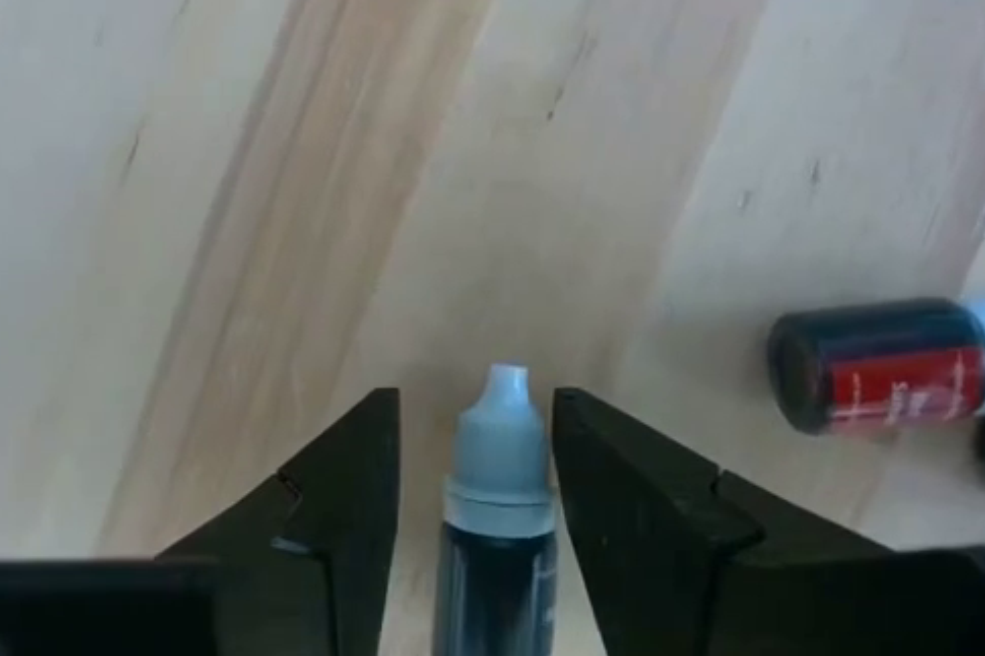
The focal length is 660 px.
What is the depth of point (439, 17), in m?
0.118
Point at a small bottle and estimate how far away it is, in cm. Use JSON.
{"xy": [496, 592], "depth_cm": 9.7}
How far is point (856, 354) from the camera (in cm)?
9.3
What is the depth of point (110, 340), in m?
0.124
